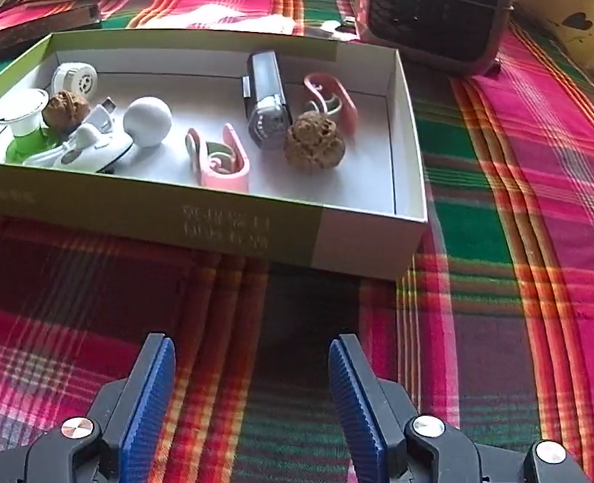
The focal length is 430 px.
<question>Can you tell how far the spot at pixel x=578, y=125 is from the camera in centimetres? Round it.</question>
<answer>~29 cm</answer>
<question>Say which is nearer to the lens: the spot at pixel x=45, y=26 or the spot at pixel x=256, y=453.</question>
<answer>The spot at pixel x=256, y=453</answer>
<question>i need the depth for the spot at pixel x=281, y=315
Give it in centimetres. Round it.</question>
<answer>~16 cm</answer>
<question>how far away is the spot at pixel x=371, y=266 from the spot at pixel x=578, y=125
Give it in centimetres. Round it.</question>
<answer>~26 cm</answer>
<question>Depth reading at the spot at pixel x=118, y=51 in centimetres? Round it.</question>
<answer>~25 cm</answer>
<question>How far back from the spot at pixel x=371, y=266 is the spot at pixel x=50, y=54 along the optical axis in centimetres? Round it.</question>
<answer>~8 cm</answer>
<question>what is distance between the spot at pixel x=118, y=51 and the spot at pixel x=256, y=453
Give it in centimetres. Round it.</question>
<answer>~26 cm</answer>
